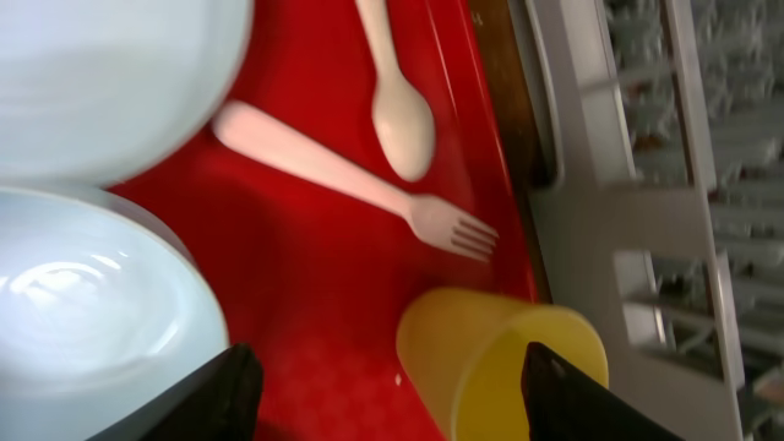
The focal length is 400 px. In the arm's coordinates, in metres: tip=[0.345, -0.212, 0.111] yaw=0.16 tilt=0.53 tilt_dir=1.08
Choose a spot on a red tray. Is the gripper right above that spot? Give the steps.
Red tray: at (316, 265)
Going straight down, the gripper lands at: (314, 278)
Offset right in the image ≈ 0.001 m
Offset up in the image ≈ 0.007 m
Image right, in the arm's axes = (cos(yaw), sin(yaw)) = (cos(0.16), sin(0.16)) = (0.987, 0.159)
Image up, in the arm's axes = (-sin(yaw), cos(yaw)) = (-0.159, 0.987)
Move = offset right · image right + offset up · image up = 0.001 · (0.987, 0.159) + 0.007 · (-0.159, 0.987) = (0.000, 0.007) m
New position = tip + move = (0.345, -0.212) + (0.000, 0.007) = (0.345, -0.205) m
Distance to move = √(0.000² + 0.007²) = 0.007 m
Lined up (within 0.02 m)? 0.007 < 0.02, so yes
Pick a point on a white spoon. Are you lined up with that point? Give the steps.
White spoon: at (404, 123)
Going straight down, the gripper lands at: (314, 278)
Offset right in the image ≈ 0.045 m
Offset up in the image ≈ 0.081 m
Image right, in the arm's axes = (cos(yaw), sin(yaw)) = (cos(0.16), sin(0.16)) = (0.987, 0.159)
Image up, in the arm's axes = (-sin(yaw), cos(yaw)) = (-0.159, 0.987)
Move = offset right · image right + offset up · image up = 0.045 · (0.987, 0.159) + 0.081 · (-0.159, 0.987) = (0.032, 0.087) m
New position = tip + move = (0.345, -0.212) + (0.032, 0.087) = (0.377, -0.125) m
Distance to move = √(0.032² + 0.087²) = 0.093 m
Lined up (within 0.02 m)? 0.093 ≥ 0.02, so no
